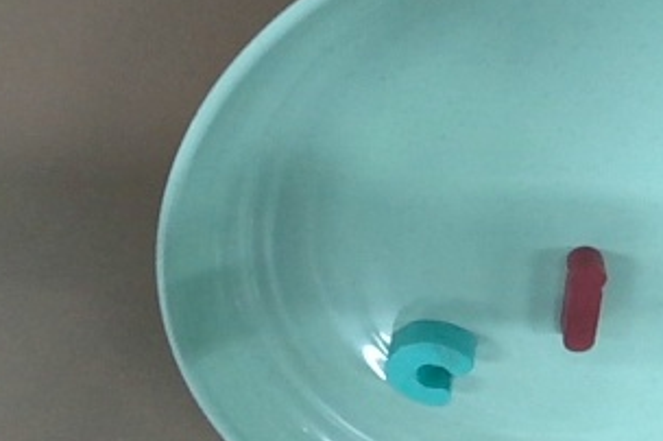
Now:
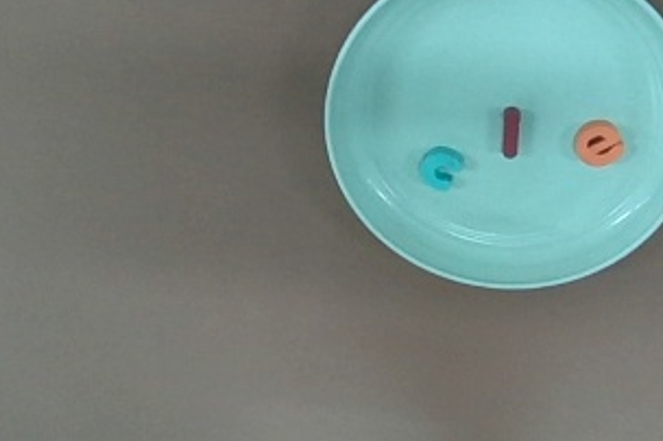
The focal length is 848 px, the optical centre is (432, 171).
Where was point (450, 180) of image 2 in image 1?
[448, 384]
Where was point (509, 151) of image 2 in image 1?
[575, 336]
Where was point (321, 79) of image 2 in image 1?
[164, 184]
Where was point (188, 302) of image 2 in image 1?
out of view
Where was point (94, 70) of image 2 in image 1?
out of view
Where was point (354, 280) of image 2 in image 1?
out of view
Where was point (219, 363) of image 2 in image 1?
out of view
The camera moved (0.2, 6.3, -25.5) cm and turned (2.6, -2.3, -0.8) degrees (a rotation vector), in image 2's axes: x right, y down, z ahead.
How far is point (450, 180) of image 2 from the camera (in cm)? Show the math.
Match in image 1: (448, 384)
Lens distortion: small
Without the rotation = (448, 384) rotated by (-2.6, 2.3, 0.8) degrees = (479, 426)
Parallax in y = 426 − 180 = 246 px
Pixels from centre = 426 − 171 = 255 px
Depth = (focal length × move down − pixels from centre × move ahead) / parallax = (848 × 6.3 − 255 × (-25.5)) / 246 = (5342.4 − (-6502.5)) / 246 = 11844.9 / 246 = 48.1 cm
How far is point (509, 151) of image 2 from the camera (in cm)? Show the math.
Match in image 1: (575, 336)
Lens distortion: small
Without the rotation = (575, 336) rotated by (-2.6, 2.3, 0.8) degrees = (609, 380)
Parallax in y = 380 − 151 = 229 px
Pixels from centre = 380 − 171 = 209 px
Depth = (focal length × move down − pixels from centre × move ahead) / parallax = (848 × 6.3 − 209 × (-25.5)) / 229 = (5342.4 − (-5329.5)) / 229 = 10671.9 / 229 = 46.6 cm
